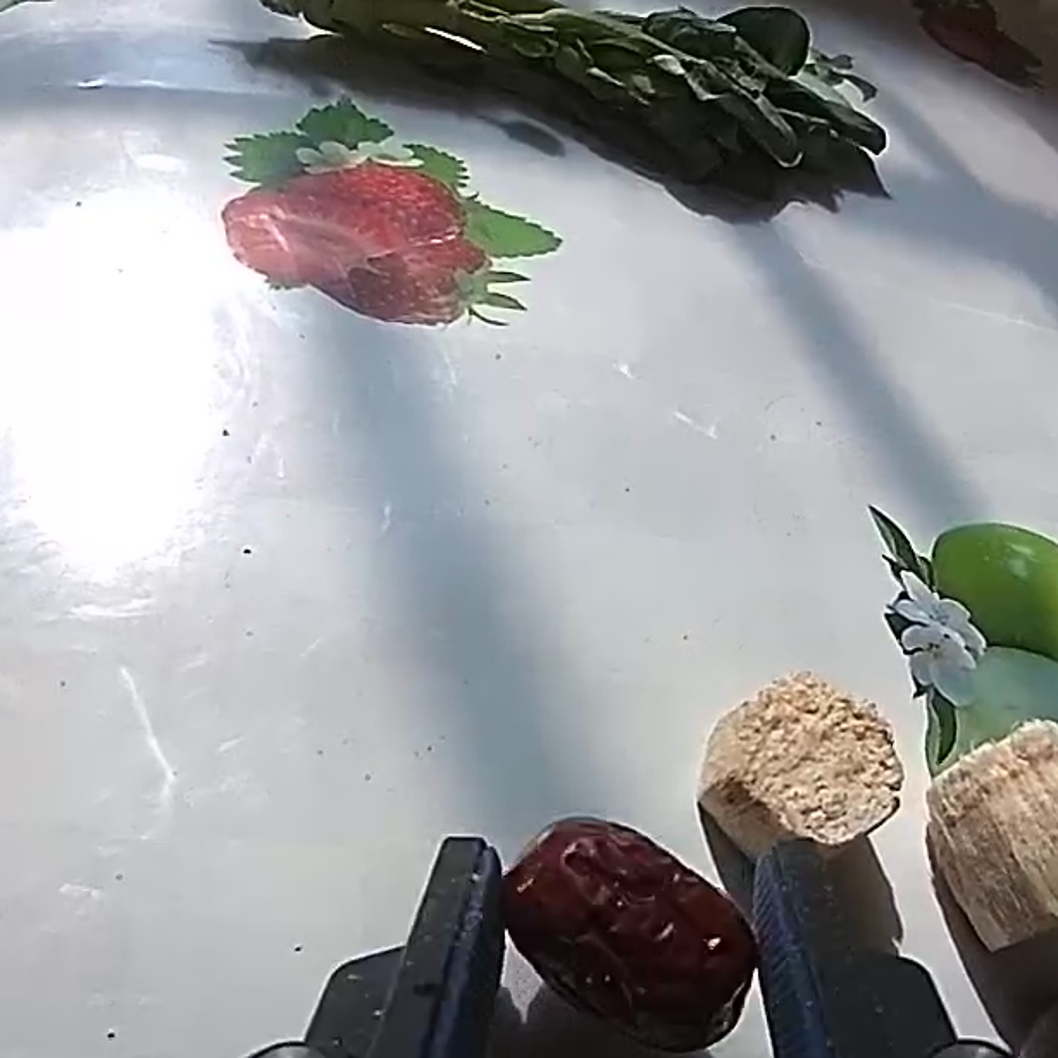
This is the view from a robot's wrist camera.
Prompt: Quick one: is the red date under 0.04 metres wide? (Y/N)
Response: Y.

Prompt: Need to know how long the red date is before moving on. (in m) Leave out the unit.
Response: 0.031

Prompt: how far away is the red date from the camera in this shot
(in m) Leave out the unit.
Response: 0.116

